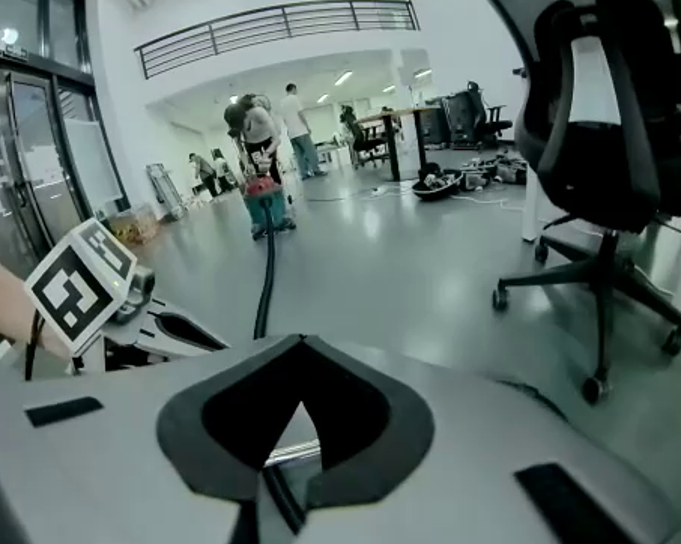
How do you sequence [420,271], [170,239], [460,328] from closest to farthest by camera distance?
[460,328], [420,271], [170,239]

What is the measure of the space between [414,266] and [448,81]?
509.0cm

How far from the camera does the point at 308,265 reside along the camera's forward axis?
3.991 ft

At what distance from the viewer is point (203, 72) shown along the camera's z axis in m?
2.75

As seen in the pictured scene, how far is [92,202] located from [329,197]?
3194 mm

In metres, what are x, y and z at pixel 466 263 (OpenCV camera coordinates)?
(0.548, -0.021, 0.954)

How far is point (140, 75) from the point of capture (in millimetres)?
2330

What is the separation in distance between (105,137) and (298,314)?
409.1cm

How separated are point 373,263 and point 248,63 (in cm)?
465.1

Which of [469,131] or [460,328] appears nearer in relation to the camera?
[460,328]

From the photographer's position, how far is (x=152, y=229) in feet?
8.50

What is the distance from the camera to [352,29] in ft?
10.63

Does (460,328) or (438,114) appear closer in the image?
(460,328)

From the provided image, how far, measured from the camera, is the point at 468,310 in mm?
742

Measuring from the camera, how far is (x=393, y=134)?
2.19 metres

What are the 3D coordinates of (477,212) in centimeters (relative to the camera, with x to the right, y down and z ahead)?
(89.0, -34.8, 135.5)

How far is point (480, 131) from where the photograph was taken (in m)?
3.12

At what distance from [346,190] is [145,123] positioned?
160.29 inches

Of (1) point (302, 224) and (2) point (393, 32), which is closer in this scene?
(1) point (302, 224)

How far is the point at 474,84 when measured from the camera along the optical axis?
2.73m

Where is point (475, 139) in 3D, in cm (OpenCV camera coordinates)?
(245.9, -218.3, 333.3)

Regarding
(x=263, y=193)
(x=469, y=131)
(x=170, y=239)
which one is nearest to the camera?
(x=263, y=193)

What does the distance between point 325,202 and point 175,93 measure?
13.134 ft
